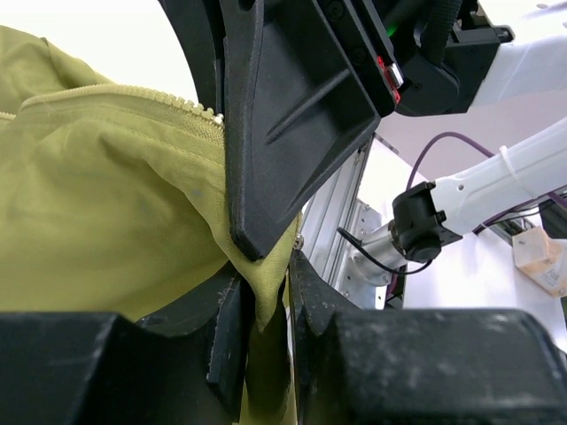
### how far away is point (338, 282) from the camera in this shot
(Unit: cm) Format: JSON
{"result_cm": 49.8}

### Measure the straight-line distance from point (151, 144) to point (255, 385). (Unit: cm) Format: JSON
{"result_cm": 8.6}

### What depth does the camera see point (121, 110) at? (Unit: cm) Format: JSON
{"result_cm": 12.1}

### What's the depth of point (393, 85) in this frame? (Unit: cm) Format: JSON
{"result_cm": 14.4}

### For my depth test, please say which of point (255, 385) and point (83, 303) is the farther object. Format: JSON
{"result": "point (83, 303)"}

